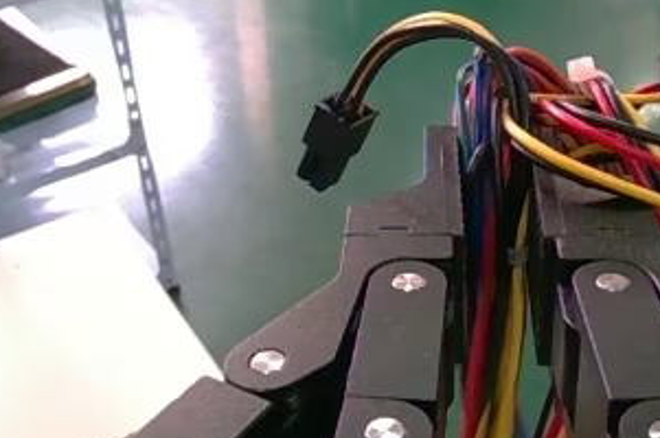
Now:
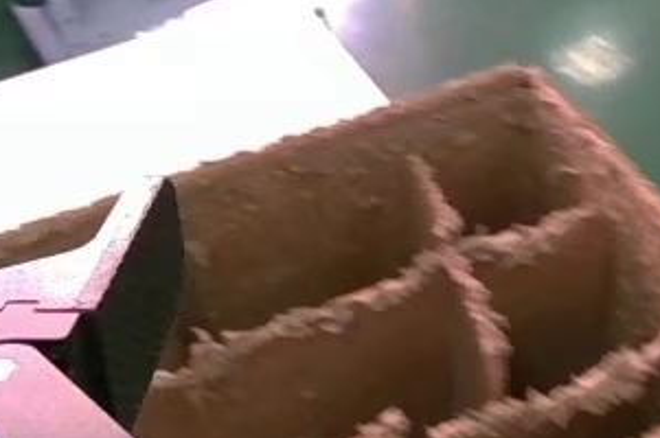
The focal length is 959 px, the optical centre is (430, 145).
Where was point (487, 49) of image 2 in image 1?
[333, 220]
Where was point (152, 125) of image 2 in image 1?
out of view
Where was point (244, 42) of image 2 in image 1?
[49, 267]
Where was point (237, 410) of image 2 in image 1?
out of view
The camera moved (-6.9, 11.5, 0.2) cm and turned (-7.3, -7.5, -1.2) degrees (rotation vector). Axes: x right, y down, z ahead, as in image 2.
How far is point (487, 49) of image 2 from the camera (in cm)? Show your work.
Match in image 1: (333, 220)
Lens distortion: small
Without the rotation = (333, 220) rotated by (7.3, 7.5, 1.2) degrees = (459, 97)
Disparity in y = 97 - 49 = 48 px
Pixels from centre = 97 - 145 = -48 px
Depth = (focal length * move down - pixels from centre * move ahead) / disparity = (959 * 11.5 - (-48) * 0.2) / 48 = (11028.5 - (-9.6)) / 48 = 11038.1 / 48 = 230.0 cm
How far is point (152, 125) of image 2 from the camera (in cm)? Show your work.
Match in image 1: out of view, so can't triangulate
Depth: about 105.6 cm
